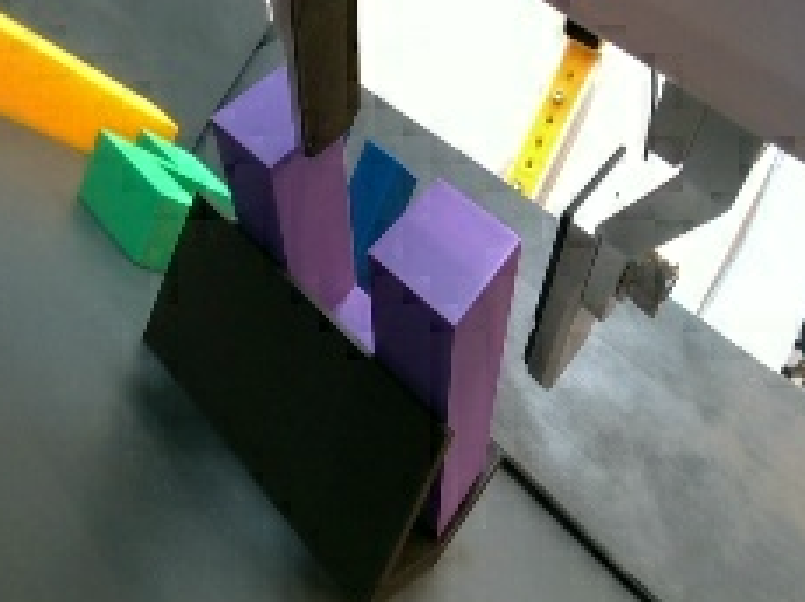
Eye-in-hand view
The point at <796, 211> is 27cm above the work surface.
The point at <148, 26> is 7cm above the work surface.
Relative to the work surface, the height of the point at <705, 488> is 6cm.
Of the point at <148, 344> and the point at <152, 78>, the point at <152, 78> is higher.
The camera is 8cm above the work surface.
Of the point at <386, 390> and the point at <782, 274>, the point at <782, 274> is higher.
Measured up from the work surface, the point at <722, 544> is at 5cm.
